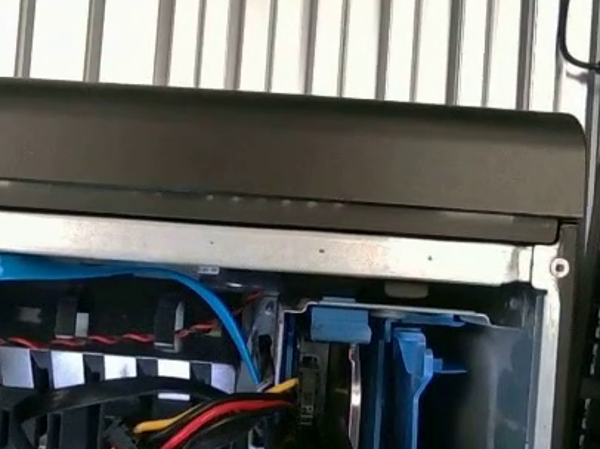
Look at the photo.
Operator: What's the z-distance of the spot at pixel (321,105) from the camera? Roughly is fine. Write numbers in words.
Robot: Sixteen centimetres.
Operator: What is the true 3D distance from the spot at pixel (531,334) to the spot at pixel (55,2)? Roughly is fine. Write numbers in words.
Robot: Thirty-one centimetres.
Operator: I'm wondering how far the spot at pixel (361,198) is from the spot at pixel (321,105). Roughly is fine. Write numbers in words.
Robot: Three centimetres.
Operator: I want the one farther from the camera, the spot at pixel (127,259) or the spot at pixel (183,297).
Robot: The spot at pixel (183,297).
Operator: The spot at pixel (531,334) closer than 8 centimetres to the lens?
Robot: No.
